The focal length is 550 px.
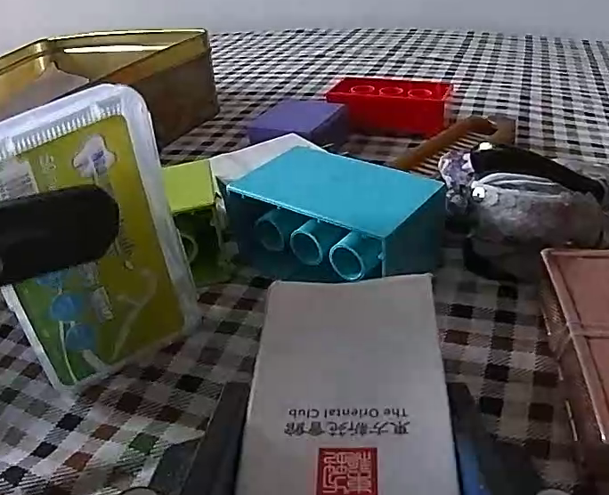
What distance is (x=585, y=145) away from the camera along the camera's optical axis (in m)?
0.25

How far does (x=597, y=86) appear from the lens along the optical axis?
0.33 metres

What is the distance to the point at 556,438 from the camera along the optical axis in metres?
0.12

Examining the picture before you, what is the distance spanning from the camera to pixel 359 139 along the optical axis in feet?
0.91

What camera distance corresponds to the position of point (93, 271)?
0.14 meters

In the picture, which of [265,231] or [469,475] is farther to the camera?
[265,231]

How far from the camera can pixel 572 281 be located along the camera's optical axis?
0.14 meters

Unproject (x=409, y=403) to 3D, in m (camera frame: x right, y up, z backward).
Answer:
(0.020, -0.031, -0.103)

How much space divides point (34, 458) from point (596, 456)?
142 millimetres

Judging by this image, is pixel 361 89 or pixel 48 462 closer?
pixel 48 462

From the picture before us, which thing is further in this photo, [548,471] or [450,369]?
[450,369]

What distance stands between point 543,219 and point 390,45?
0.33 meters

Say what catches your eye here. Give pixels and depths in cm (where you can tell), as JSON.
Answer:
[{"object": "lime brick", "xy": [198, 214], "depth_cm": 17.9}, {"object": "purple block", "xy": [300, 125], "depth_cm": 25.3}, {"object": "red seal", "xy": [347, 474], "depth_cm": 9.2}, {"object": "red brick", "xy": [393, 102], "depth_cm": 26.8}, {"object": "brown comb", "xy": [442, 142]}, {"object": "teal brick", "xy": [336, 223], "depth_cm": 15.7}]

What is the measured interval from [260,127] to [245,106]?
0.09 meters

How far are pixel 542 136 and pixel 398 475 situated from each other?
0.23 meters

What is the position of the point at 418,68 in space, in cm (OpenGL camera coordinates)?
(8.3, 13.3, -38.2)

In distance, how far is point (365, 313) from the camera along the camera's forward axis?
0.406ft

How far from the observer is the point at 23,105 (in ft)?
1.22
